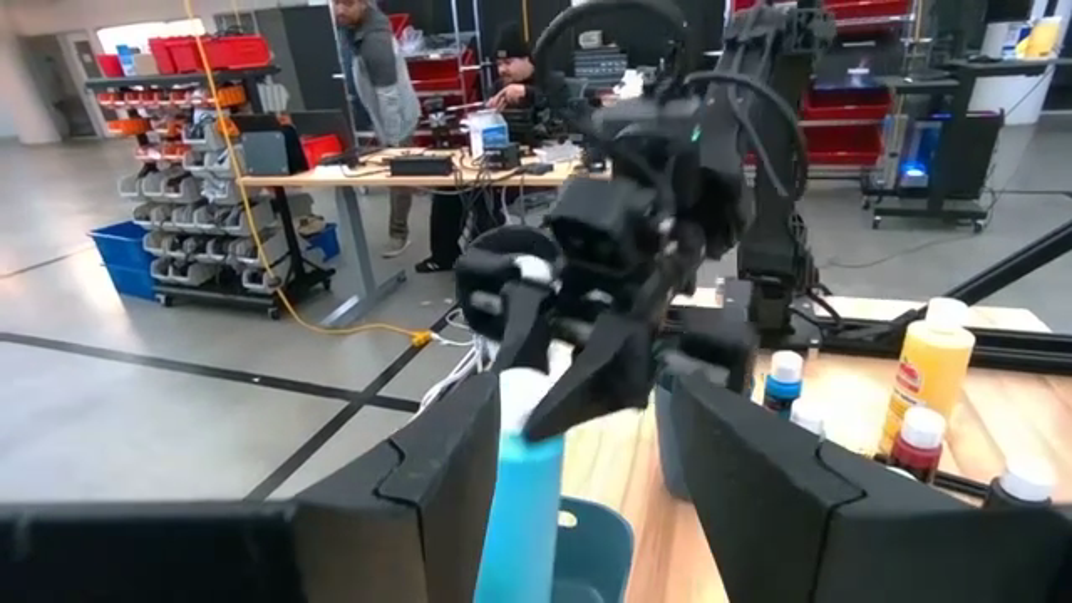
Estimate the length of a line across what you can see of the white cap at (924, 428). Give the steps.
Actual size ≈ 3.1 cm
Opposite edges: (904, 423), (944, 433)
Apparent size = √((944 - 904)² + (433 - 423)²) = 41 px
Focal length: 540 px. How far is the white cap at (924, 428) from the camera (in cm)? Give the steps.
Depth = focal length · actual size / apparent size = 540 · 3.1 / 41 = 40.8 cm
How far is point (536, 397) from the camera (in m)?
0.27
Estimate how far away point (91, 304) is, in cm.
318.7
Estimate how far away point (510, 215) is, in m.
2.33
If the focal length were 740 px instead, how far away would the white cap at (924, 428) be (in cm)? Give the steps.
Depth = focal length · actual size / apparent size = 740 · 3.1 / 41 = 56.0 cm
